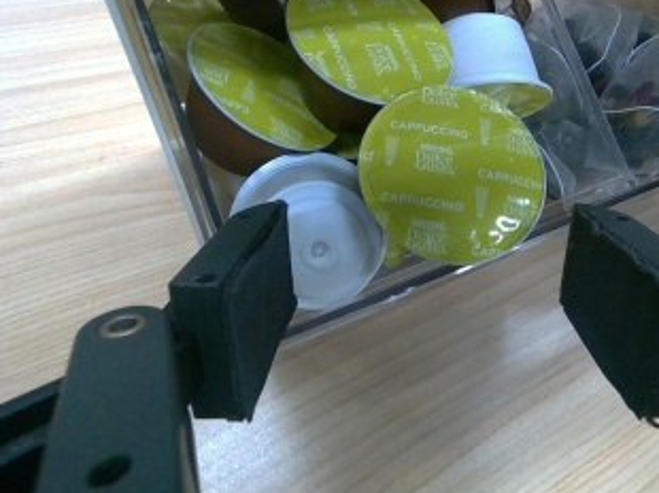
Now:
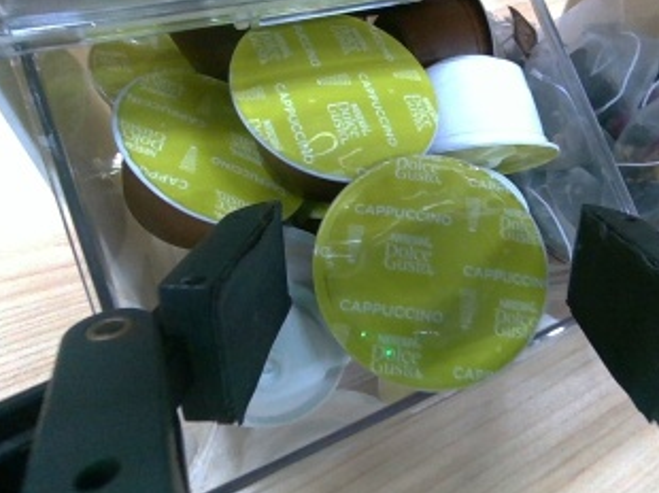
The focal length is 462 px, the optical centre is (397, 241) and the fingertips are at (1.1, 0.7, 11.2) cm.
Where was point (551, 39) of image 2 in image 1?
[549, 8]
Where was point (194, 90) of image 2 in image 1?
[245, 40]
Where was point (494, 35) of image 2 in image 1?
[496, 2]
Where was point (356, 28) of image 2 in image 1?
out of view
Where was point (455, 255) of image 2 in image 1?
[471, 160]
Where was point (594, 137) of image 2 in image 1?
[583, 88]
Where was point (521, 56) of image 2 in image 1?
[519, 21]
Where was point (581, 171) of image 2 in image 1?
[571, 123]
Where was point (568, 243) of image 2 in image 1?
[562, 186]
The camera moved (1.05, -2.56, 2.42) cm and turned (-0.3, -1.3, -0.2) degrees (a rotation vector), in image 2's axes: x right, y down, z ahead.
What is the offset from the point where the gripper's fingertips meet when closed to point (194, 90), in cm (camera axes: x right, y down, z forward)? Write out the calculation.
In image 1: (245, 40)
Lens distortion: small
Corrected for the turn = (245, 40) rotated by (0.3, 1.3, 0.2) degrees = (257, 38)
Shift in x = 257 - 194 = 63 px
Pixels from centre = 257 - 397 = -140 px
Depth = (focal length * move right - pixels from centre * move ahead) / shift = (462 * 1.05 - (-140) * 2.42) / 63 = (485.1 - (-338.8)) / 63 = 823.9 / 63 = 13.1 cm
Right of the camera = (x - centre x) * depth / focal length = (194 - 397) * 13.1 / 462 = -5.8 cm
Down from the camera = (y - centre y) * depth / focal length = (90 - 241) * 13.1 / 462 = -4.3 cm
From the fingertips = (right, down, depth) - fingertips = (-5.8, -4.3, 13.1) - (1.1, 0.7, 11.2) = (-6.9, -5.0, 1.9) cm
Would the fingertips close on that exact spot? no
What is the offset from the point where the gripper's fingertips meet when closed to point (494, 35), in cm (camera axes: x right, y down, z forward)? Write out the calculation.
In image 1: (496, 2)
Lens distortion: small
Corrected for the turn = (496, 2) rotated by (0.3, 1.3, 0.2) degrees = (508, -2)
Shift in y = -2 - 35 = -37 px
Pixels from centre = -2 - 241 = -243 px
Depth = (focal length * move down - pixels from centre * move ahead) / shift = (462 * (-2.56) - (-243) * 2.42) / (-37) = (-1182.72 - (-588.06)) / (-37) = -594.66 / (-37) = 16.1 cm
Right of the camera = (x - centre x) * depth / focal length = (494 - 397) * 16.1 / 462 = 3.4 cm
Down from the camera = (y - centre y) * depth / focal length = (35 - 241) * 16.1 / 462 = -7.2 cm
From the fingertips = (right, down, depth) - fingertips = (3.4, -7.2, 16.1) - (1.1, 0.7, 11.2) = (2.3, -7.9, 4.9) cm
Would the fingertips close on that exact spot? no
